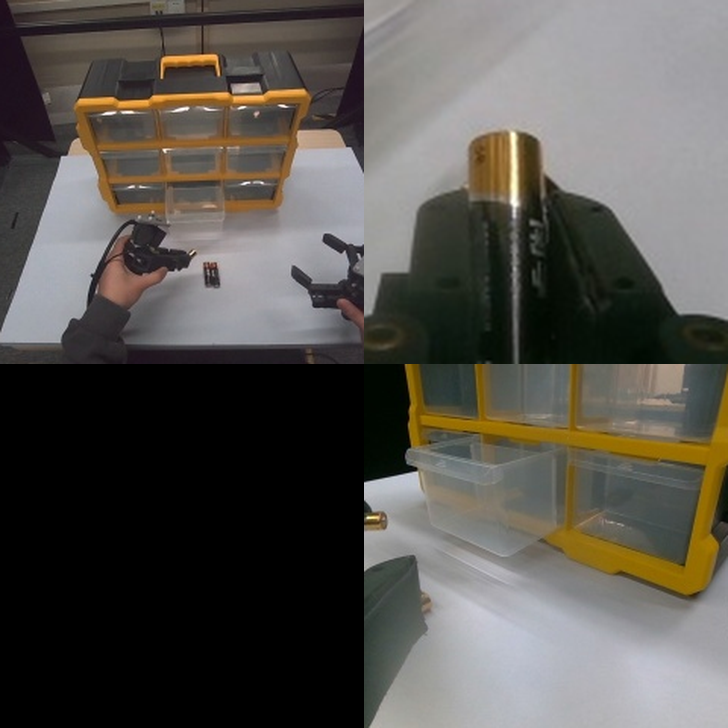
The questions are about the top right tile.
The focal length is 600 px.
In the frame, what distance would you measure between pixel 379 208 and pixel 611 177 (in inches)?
3.32

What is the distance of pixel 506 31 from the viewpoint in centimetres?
22.0

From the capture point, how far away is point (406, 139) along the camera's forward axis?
0.18 metres

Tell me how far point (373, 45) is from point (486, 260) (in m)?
0.12

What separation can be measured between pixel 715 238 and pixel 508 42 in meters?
0.10

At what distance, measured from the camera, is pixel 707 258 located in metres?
0.22

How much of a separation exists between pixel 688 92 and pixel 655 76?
0.051 ft

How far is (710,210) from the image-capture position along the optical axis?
23.0 centimetres

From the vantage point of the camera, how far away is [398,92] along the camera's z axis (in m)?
0.19

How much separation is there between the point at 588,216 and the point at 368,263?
9.2 centimetres

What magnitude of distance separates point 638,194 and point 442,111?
0.07m

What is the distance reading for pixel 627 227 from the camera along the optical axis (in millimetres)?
209

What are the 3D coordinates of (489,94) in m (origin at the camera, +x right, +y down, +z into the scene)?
(-0.020, -0.029, 0.205)

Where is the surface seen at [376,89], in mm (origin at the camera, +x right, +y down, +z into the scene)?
(-54, -29, 185)

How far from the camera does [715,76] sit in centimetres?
26.3

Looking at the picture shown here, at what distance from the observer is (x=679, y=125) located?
24.2cm

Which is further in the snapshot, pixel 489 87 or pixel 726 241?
pixel 726 241

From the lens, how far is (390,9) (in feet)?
0.66

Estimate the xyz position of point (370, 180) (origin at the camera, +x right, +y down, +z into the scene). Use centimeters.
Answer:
(-5.2, 0.0, 17.1)
